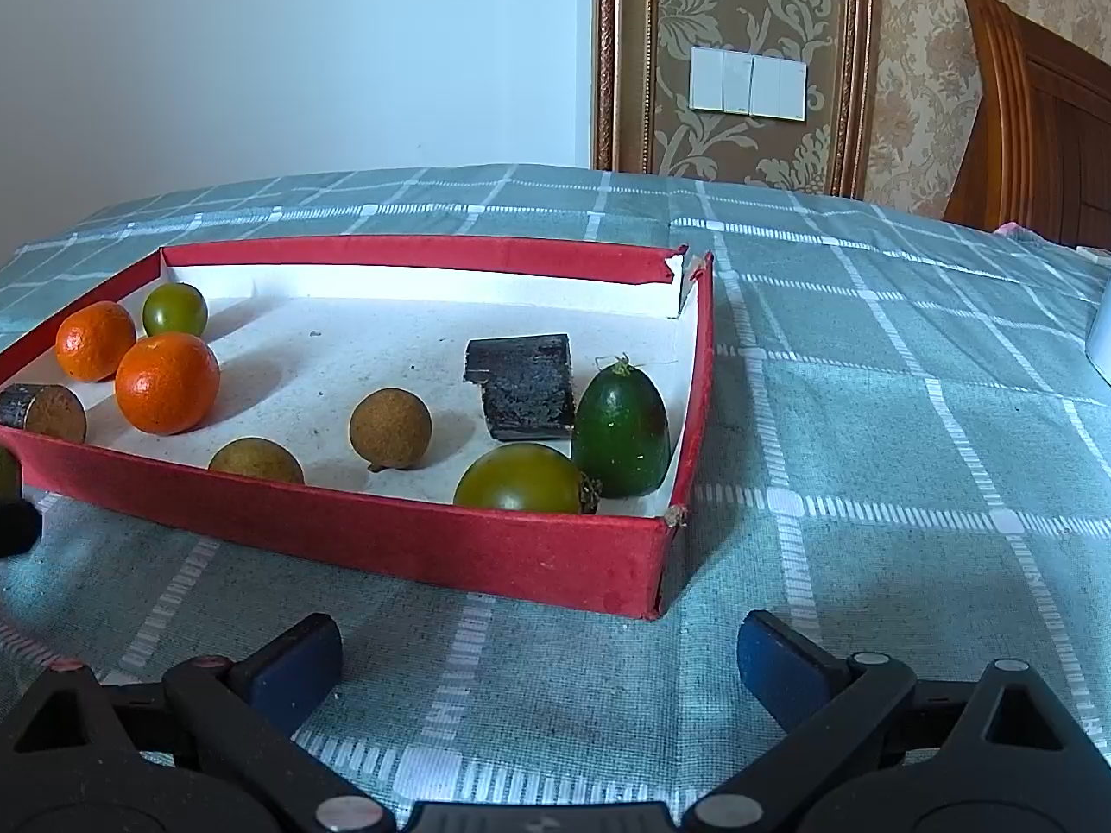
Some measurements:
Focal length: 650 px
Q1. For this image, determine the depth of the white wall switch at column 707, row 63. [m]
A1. around 0.715 metres

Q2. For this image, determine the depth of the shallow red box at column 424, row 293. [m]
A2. around 0.319 metres

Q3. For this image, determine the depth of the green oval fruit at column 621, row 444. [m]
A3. around 0.188 metres

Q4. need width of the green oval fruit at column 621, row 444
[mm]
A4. around 28 millimetres

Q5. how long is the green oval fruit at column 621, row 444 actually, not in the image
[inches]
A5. around 1.7 inches

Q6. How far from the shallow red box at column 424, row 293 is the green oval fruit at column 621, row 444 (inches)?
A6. around 6.9 inches

